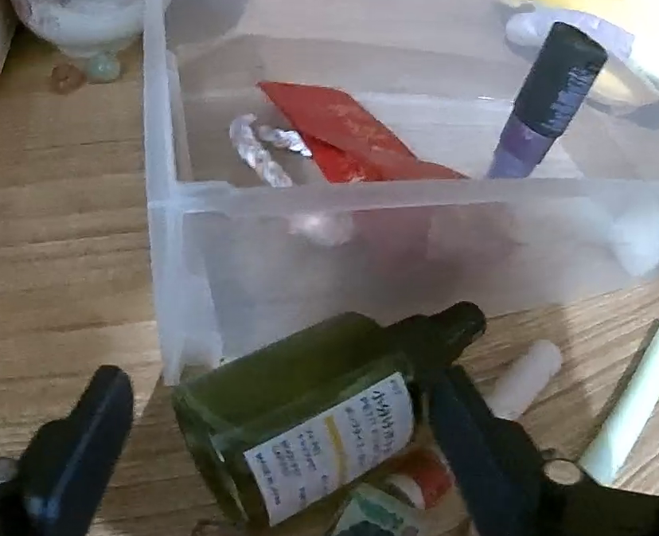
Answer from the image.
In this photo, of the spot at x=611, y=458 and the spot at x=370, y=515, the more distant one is the spot at x=611, y=458.
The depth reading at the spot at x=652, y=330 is 8.1 inches.
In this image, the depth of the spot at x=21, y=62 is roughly 8.6 inches.
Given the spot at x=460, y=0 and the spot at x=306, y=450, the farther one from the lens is the spot at x=460, y=0.
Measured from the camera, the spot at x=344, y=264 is 4.6 inches away.
